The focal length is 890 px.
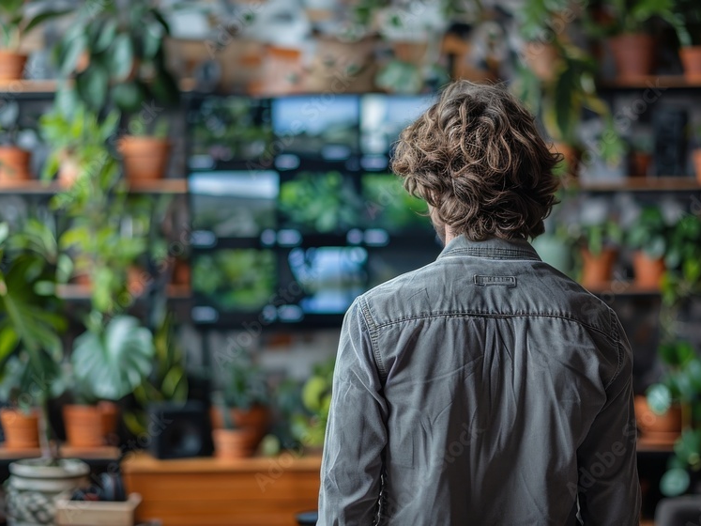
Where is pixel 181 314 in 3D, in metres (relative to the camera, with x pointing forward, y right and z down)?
(4.24, -0.80, 0.24)

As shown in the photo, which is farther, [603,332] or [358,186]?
[358,186]

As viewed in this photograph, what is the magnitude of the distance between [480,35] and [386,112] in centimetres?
62

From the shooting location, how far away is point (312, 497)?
3.89 metres

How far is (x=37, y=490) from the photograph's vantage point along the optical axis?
11.4ft

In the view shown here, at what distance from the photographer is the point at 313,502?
390 cm

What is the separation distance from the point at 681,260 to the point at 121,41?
268cm

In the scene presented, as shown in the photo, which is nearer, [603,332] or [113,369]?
[603,332]

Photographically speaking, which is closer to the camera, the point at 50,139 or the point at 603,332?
the point at 603,332

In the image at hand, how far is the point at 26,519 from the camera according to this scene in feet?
11.4

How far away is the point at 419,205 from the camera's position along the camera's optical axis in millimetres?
3958

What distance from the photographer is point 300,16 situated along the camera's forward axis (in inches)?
169

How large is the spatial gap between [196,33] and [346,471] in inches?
135

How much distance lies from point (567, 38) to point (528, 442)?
3.34 meters

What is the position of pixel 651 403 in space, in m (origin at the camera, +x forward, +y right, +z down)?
(3.77, 1.28, 0.59)

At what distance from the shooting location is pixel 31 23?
3.87 m

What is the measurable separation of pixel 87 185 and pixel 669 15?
8.73ft

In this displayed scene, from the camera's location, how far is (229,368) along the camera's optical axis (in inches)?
161

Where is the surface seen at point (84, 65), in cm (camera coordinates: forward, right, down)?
(412, -123, -91)

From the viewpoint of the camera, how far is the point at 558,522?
49.5 inches

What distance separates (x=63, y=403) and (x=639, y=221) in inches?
112
